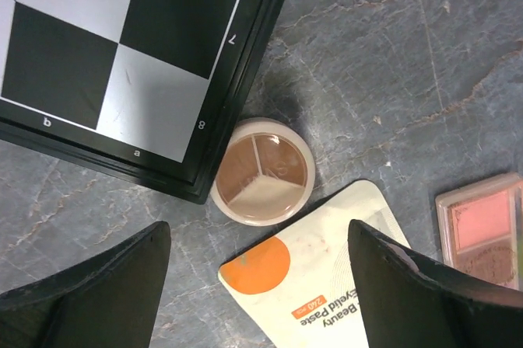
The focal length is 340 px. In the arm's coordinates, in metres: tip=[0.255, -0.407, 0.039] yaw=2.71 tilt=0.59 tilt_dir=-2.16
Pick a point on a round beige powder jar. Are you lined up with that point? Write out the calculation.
Round beige powder jar: pixel (262, 186)
Spot straight below the gripper: (255, 221)
Offset right in the picture ≈ 0.003 m
Offset up in the picture ≈ 0.017 m
Picture right, in the arm's axes = (cos(yaw), sin(yaw)) = (cos(2.71), sin(2.71)) = (-0.908, 0.418)
Picture up, in the arm's axes = (-sin(yaw), cos(yaw)) = (-0.418, -0.908)
Move = offset right × picture right + offset up × picture up = 0.003 × (-0.908, 0.418) + 0.017 × (-0.418, -0.908) = (-0.010, -0.014) m
Goal = tip + move = (0.255, -0.407) + (-0.010, -0.014) = (0.245, -0.421) m
Length of the move = √((-0.010)² + (-0.014)²) = 0.017 m
Lined up (within 0.02 m)? 0.017 < 0.02, so yes
